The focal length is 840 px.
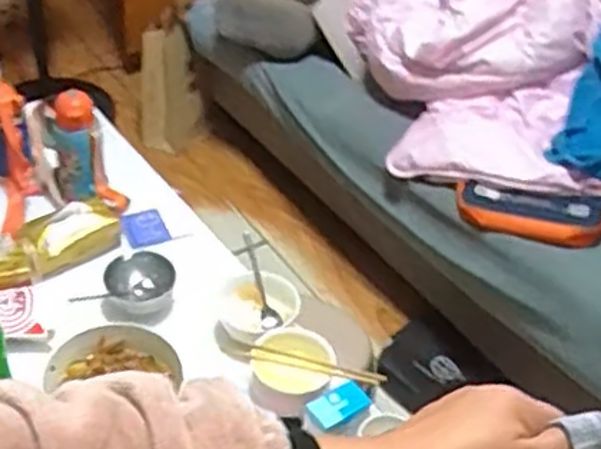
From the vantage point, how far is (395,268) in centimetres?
197.9

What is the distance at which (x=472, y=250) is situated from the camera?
1717 millimetres

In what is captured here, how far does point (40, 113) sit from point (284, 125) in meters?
0.672

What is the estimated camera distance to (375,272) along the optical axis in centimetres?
206.1

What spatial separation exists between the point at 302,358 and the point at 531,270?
602 millimetres

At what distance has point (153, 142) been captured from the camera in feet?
7.922

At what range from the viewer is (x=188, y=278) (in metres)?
1.369

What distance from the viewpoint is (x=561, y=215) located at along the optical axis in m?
1.598

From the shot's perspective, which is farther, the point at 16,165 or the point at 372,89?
the point at 372,89

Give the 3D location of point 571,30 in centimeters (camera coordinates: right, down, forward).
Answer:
(52.1, -37.2, 169.7)

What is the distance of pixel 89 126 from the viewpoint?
1.468 metres

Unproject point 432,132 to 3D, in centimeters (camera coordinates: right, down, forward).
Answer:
(25.8, -18.0, 169.5)

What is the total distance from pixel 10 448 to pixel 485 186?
1.398 meters

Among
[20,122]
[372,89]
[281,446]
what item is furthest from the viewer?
[372,89]

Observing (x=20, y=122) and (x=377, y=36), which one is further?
(x=377, y=36)

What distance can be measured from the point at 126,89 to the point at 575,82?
4.781 feet

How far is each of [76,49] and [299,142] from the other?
0.944 m

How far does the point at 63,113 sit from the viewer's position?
1.444 m

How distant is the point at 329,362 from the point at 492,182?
57.5cm

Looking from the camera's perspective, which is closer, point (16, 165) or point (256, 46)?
point (16, 165)

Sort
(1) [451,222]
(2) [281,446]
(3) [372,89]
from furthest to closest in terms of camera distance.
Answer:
(3) [372,89]
(1) [451,222]
(2) [281,446]

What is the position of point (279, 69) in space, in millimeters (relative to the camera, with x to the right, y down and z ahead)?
(-51, -363, 1999)

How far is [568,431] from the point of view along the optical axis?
44.4cm
